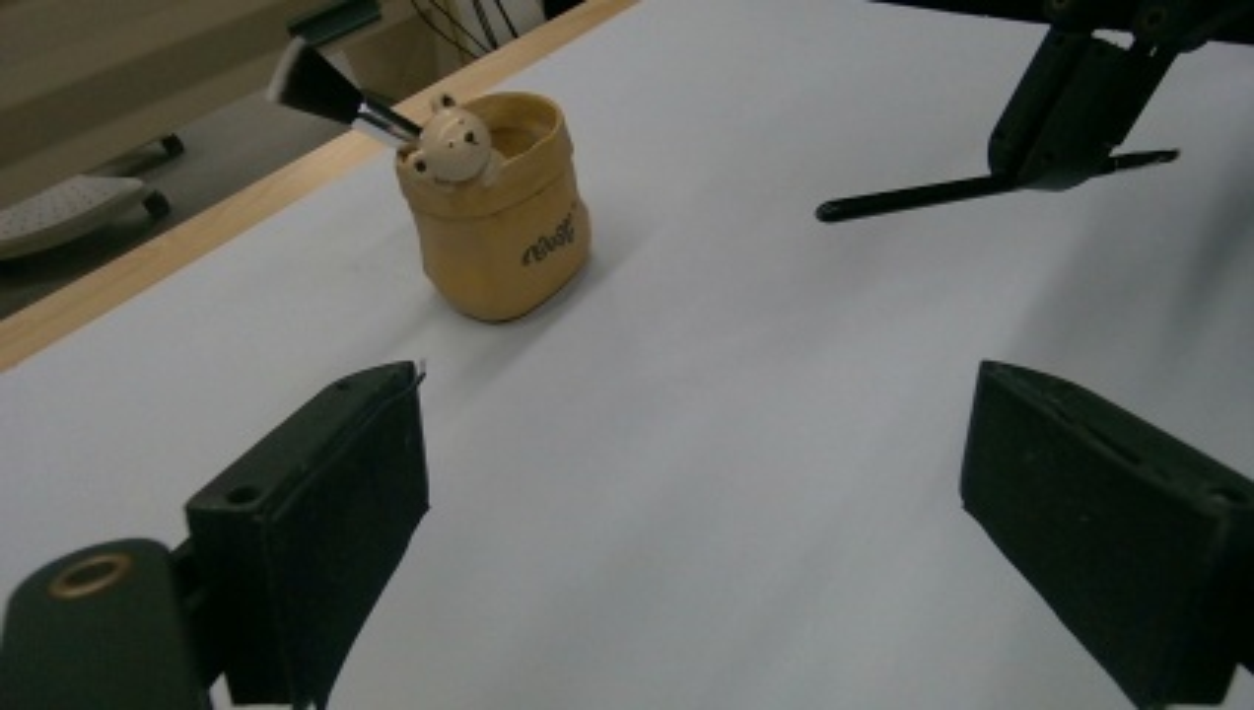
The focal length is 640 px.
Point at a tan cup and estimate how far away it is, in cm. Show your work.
Position in the image: (507, 229)
Endpoints: (419, 230), (575, 184)
Apparent size = sqrt((575 - 419)^2 + (230 - 184)^2) = 163 px
Physical size ≈ 7.3 cm
Distance from the camera = focal length * physical size / apparent size = 640 * 7.3 / 163 = 28.7 cm
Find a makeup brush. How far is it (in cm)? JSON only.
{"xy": [312, 87], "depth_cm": 24.6}
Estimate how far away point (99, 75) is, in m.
1.144
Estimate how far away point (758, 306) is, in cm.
29.9
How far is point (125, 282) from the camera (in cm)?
40.8
